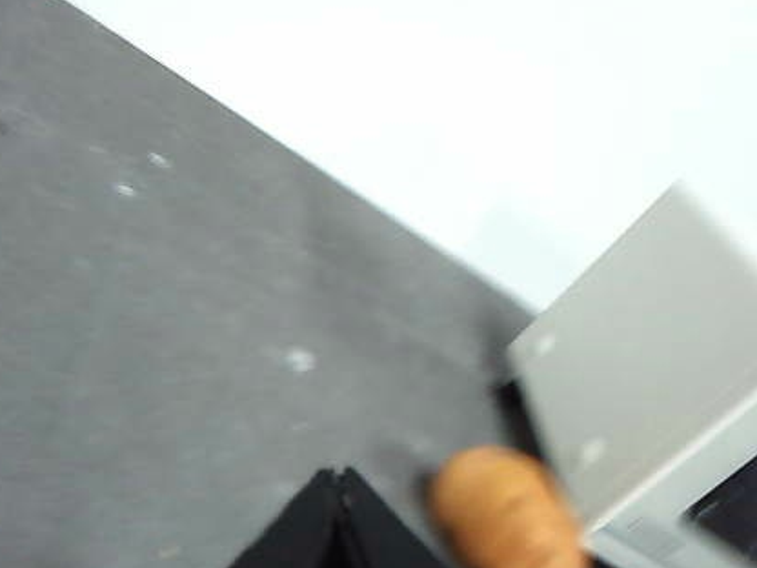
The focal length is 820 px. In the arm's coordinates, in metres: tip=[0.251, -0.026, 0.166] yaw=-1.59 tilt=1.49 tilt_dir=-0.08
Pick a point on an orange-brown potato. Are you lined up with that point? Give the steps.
Orange-brown potato: pixel (494, 499)
Where the gripper would land if it went straight down: below the image
Offset right in the image ≈ 0.176 m
Offset up in the image ≈ 0.240 m
Image right, in the arm's axes = (cos(yaw), sin(yaw)) = (cos(-1.59), sin(-1.59)) = (-0.019, -1.000)
Image up, in the arm's axes = (-sin(yaw), cos(yaw)) = (1.000, -0.019)
Move = offset right · image right + offset up · image up = 0.176 · (-0.019, -1.000) + 0.240 · (1.000, -0.019) = (0.237, -0.181) m
Target = tip + move = (0.251, -0.026) + (0.237, -0.181) = (0.488, -0.207) m
Length of the move = √(0.237² + (-0.181)²) = 0.298 m
Lined up (within 0.02 m)? 0.298 ≥ 0.02, so no
